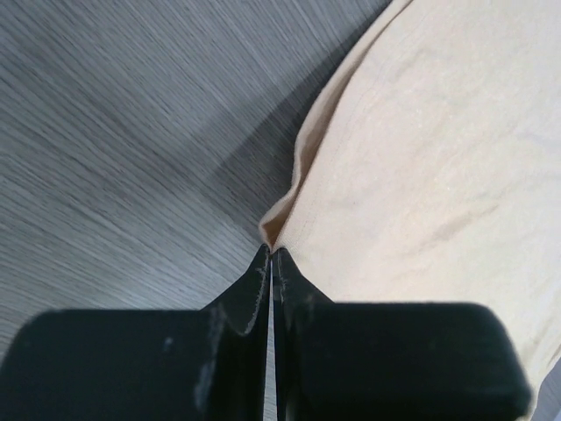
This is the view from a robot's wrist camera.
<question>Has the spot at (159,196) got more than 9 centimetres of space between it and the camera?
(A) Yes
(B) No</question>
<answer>A</answer>
